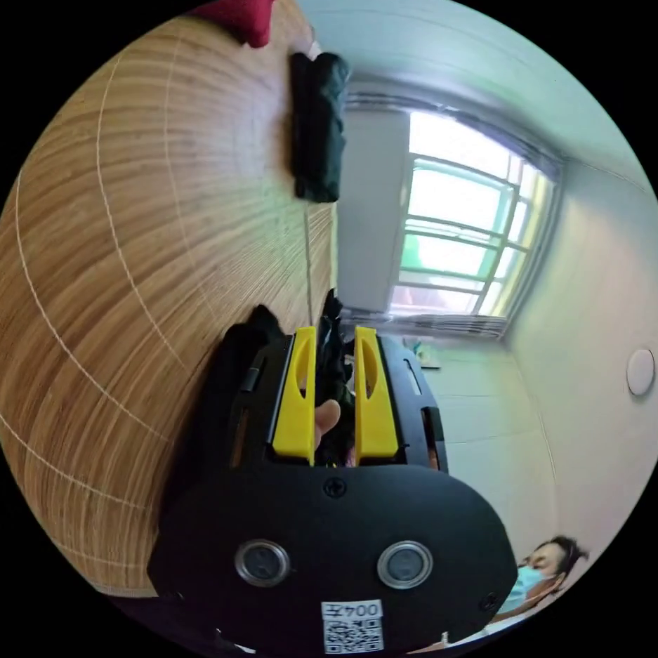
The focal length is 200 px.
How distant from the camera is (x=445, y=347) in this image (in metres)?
3.151

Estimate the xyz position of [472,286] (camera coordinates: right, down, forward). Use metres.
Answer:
(2.454, -0.741, 2.797)

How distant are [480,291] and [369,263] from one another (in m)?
2.040

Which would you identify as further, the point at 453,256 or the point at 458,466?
the point at 453,256

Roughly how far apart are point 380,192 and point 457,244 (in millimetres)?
1406

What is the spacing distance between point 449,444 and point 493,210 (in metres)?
3.362

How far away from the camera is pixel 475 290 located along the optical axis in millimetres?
2815

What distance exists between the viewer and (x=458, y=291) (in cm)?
293.3

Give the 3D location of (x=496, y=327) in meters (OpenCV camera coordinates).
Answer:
(3.285, -0.052, 3.020)

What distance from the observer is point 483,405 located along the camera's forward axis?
2.293 meters

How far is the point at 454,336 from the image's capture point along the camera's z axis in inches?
129.67

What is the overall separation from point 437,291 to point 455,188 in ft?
5.598

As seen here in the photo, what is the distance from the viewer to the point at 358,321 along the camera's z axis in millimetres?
3449

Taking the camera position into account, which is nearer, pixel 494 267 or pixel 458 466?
pixel 458 466

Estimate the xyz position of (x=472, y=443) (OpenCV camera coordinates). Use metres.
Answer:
(1.906, 1.524, 1.932)

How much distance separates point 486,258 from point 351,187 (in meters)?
2.344

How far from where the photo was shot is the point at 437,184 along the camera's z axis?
204.9cm

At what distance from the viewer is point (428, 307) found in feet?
10.782

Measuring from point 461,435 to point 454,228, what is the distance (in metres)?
2.941

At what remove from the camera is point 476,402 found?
2.343 meters
